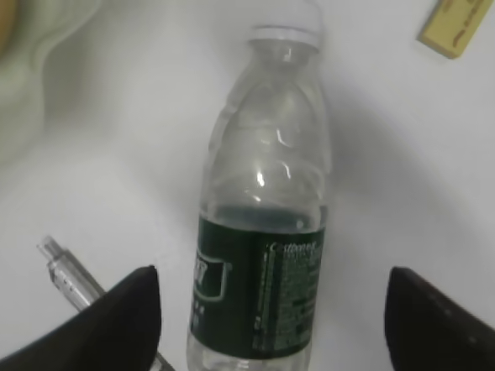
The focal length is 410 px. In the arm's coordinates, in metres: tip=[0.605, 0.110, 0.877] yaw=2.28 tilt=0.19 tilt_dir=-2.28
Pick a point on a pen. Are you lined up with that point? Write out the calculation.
Pen: pixel (73, 282)
Going straight down, the gripper lands at: (272, 244)
Error right in the image ≈ -0.104 m
Error up in the image ≈ -0.037 m
Image right, in the arm's axes = (cos(yaw), sin(yaw)) = (cos(2.28), sin(2.28)) = (-0.651, 0.759)
Image up, in the arm's axes = (-sin(yaw), cos(yaw)) = (-0.759, -0.651)
Move = error right × image right + error up × image up = -0.104 × (-0.651, 0.759) + (-0.037) × (-0.759, -0.651) = (0.096, -0.055) m
New position = tip + move = (0.605, 0.110) + (0.096, -0.055) = (0.701, 0.055) m
Length of the move = √(0.096² + (-0.055)²) = 0.111 m
Lined up (within 0.02 m)? 0.111 ≥ 0.02, so no
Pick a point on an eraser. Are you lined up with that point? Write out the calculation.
Eraser: pixel (455, 25)
Going straight down, the gripper lands at: (272, 244)
Error right in the image ≈ 0.084 m
Error up in the image ≈ 0.094 m
Image right, in the arm's axes = (cos(yaw), sin(yaw)) = (cos(2.28), sin(2.28)) = (-0.651, 0.759)
Image up, in the arm's axes = (-sin(yaw), cos(yaw)) = (-0.759, -0.651)
Move = error right × image right + error up × image up = 0.084 × (-0.651, 0.759) + 0.094 × (-0.759, -0.651) = (-0.126, 0.003) m
New position = tip + move = (0.605, 0.110) + (-0.126, 0.003) = (0.479, 0.113) m
Length of the move = √((-0.126)² + 0.003²) = 0.126 m
Lined up (within 0.02 m)? 0.126 ≥ 0.02, so no
